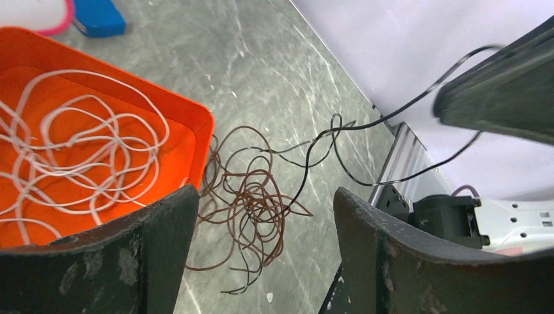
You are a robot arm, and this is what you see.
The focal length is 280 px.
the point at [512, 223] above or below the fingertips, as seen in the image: below
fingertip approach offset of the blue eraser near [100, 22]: 21cm
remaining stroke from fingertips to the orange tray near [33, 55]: 14cm
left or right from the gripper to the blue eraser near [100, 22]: left
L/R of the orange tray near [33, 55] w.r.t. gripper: left
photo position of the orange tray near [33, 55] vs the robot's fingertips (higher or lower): higher
